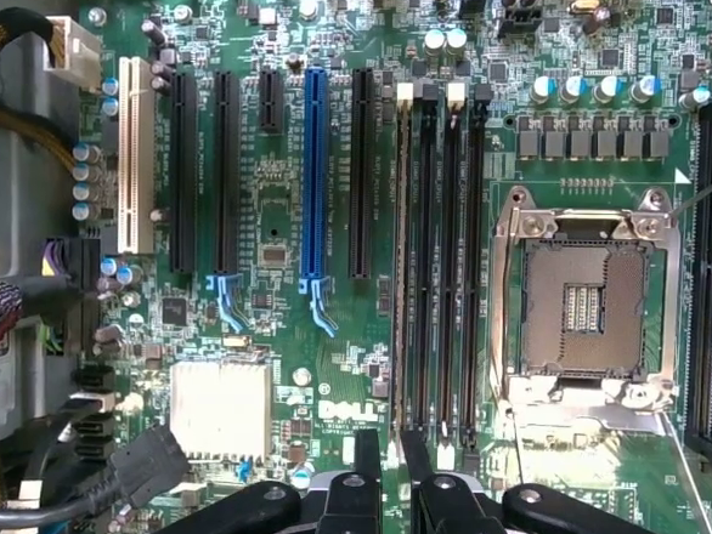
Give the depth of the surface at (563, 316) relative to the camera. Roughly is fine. Roughly 21 cm.
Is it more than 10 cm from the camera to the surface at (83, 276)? Yep.
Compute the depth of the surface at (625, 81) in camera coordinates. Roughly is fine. Roughly 20 cm.
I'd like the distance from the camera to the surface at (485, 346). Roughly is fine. Roughly 21 cm.
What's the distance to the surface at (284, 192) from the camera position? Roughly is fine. Roughly 22 cm.
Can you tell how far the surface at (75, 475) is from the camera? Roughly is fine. Roughly 22 cm.
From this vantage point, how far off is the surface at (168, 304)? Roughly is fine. Roughly 22 cm.
